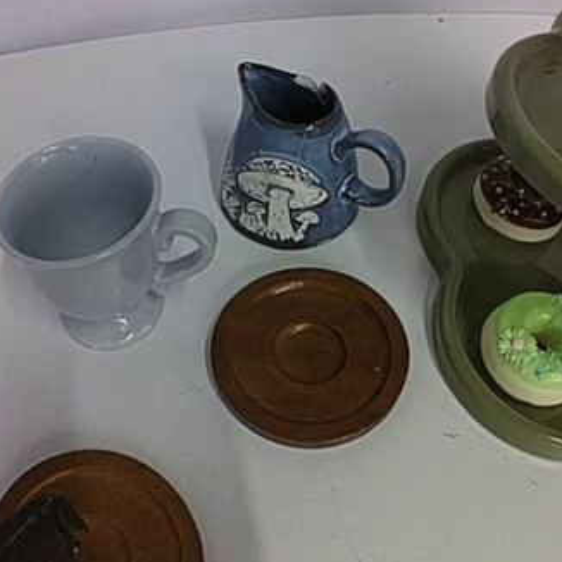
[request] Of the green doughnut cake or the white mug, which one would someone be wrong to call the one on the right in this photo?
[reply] The white mug.
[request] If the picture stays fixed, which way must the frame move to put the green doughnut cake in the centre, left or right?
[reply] Right.
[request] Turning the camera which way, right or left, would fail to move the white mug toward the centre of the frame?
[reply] Right.
